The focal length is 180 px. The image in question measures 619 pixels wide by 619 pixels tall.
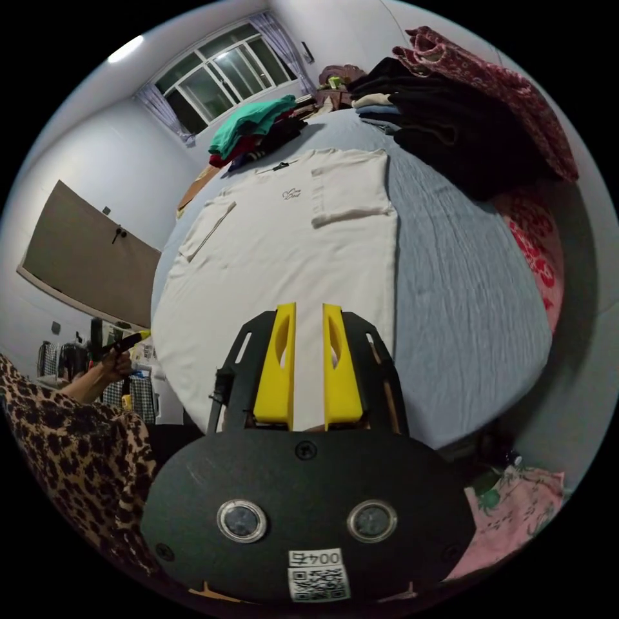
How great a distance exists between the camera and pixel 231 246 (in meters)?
0.379

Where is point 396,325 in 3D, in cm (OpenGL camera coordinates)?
(11.0, -1.4, -21.6)

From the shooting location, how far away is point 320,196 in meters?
0.323

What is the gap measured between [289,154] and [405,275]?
597 mm

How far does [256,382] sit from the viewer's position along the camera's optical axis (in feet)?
0.232

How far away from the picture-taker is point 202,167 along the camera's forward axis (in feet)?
6.930

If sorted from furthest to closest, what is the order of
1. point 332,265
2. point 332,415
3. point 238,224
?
point 238,224, point 332,265, point 332,415

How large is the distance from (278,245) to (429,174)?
347mm

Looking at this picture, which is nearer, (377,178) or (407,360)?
(407,360)

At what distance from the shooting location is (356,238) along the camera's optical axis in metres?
0.262

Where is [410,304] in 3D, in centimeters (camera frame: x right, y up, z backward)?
(13.2, 1.4, -21.7)

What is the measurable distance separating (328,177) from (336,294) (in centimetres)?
29.7

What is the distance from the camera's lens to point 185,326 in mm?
358

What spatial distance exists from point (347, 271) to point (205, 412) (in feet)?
1.126

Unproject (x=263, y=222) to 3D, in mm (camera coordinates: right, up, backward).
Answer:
(-105, 207, -364)

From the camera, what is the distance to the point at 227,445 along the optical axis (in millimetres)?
44

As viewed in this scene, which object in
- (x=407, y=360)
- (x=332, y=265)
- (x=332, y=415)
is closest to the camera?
(x=332, y=415)

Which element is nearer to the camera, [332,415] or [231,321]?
[332,415]

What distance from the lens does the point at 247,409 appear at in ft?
0.200

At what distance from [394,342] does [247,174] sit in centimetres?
71.6

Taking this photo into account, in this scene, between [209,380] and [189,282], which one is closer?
[209,380]

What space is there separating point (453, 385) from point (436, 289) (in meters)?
0.127

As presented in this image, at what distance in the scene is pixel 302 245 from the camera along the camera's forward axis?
0.295 m
